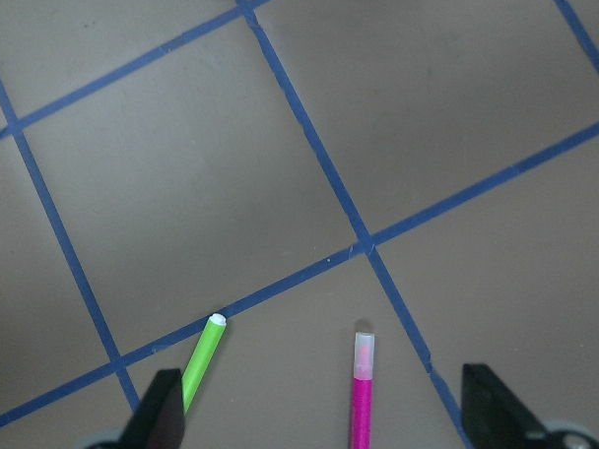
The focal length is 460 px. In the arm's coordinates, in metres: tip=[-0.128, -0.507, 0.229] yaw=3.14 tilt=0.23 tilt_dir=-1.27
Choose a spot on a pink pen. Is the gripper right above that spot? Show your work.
Pink pen: at (364, 348)
Where the gripper would land: (321, 311)
Offset right in the image ≈ 0.033 m
Offset up in the image ≈ -0.029 m
Image right, in the arm's axes = (cos(yaw), sin(yaw)) = (cos(3.14), sin(3.14)) = (-1.000, 0.002)
Image up, in the arm's axes = (-sin(yaw), cos(yaw)) = (-0.002, -1.000)
Move = offset right · image right + offset up · image up = 0.033 · (-1.000, 0.002) + (-0.029) · (-0.002, -1.000) = (-0.033, 0.029) m
New position = tip + move = (-0.128, -0.507) + (-0.033, 0.029) = (-0.161, -0.478) m
Distance to move = √((-0.033)² + 0.029²) = 0.044 m
Lined up (within 0.02 m)? 0.044 ≥ 0.02, so no
